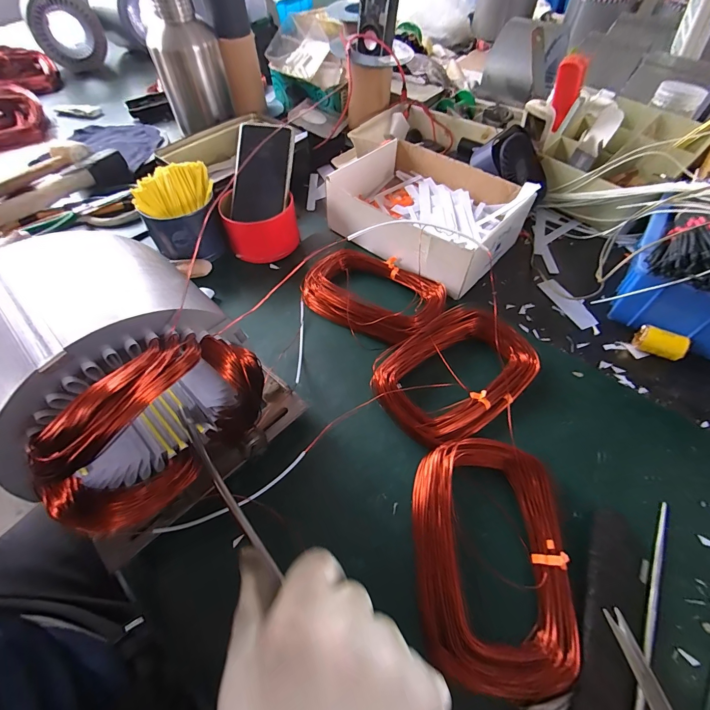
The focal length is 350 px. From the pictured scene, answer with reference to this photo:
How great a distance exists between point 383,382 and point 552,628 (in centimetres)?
23.8

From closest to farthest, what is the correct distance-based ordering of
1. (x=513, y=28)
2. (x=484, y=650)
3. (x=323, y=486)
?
(x=484, y=650)
(x=323, y=486)
(x=513, y=28)

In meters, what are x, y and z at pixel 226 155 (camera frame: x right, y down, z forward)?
(-0.234, -0.362, 0.639)

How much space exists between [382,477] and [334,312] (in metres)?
0.214

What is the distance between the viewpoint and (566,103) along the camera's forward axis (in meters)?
0.524

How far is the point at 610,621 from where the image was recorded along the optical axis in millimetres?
261

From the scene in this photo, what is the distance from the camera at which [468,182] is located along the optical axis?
540 millimetres

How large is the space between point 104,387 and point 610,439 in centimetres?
43.3

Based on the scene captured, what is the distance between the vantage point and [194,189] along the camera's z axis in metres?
0.481

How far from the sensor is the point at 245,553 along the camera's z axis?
201 millimetres

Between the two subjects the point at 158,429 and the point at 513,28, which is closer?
the point at 158,429

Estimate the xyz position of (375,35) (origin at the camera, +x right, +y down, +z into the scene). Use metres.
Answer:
(0.037, -0.564, 0.621)

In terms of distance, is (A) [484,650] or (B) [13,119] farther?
(B) [13,119]

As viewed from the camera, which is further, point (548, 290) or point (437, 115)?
point (437, 115)

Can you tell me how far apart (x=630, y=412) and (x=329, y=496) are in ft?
1.094

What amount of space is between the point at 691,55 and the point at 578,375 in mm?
621

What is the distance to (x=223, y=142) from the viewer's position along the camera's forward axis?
0.622 meters

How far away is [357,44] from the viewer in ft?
2.107

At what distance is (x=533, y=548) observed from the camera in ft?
0.964

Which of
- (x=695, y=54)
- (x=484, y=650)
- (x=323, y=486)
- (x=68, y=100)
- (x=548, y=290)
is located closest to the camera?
(x=484, y=650)

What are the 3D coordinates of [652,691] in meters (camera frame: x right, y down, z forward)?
(0.198, 0.223, 0.234)

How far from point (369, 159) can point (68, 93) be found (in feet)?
2.890

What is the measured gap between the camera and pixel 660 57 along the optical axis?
1.970 ft
